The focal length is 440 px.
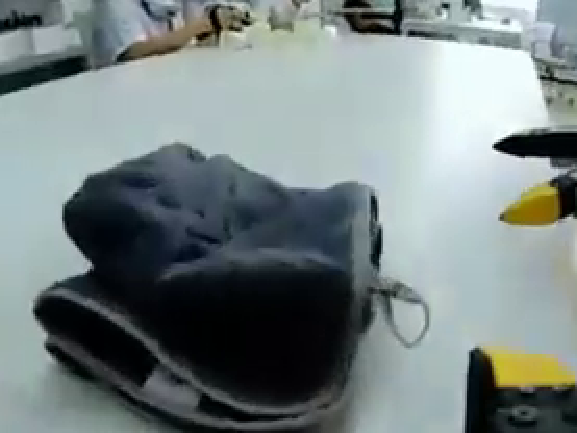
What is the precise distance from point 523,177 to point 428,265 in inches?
9.16

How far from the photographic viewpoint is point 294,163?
518mm

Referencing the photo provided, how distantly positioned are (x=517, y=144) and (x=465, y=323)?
0.724 ft

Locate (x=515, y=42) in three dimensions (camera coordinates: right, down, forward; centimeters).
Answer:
(174.5, -122.8, 278.6)

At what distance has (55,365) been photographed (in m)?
0.23

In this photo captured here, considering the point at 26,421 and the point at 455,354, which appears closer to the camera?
the point at 26,421

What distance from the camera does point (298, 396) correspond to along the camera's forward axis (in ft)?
0.63

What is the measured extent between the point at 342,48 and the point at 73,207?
52.37 inches

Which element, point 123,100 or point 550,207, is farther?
point 123,100

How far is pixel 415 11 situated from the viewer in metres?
3.41

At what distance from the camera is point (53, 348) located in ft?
0.73

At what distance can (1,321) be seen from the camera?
261 mm

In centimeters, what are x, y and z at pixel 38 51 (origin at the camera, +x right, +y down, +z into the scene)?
(-134.0, -85.8, 194.8)

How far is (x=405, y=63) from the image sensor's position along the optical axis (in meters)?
1.14

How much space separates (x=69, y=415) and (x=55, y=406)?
0.01 meters

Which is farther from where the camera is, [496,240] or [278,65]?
[278,65]

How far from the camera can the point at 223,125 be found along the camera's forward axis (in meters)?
0.65

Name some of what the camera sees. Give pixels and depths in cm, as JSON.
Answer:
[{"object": "grey towel", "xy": [217, 290], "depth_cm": 19.7}, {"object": "white tabletop", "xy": [11, 196], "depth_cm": 43.4}]
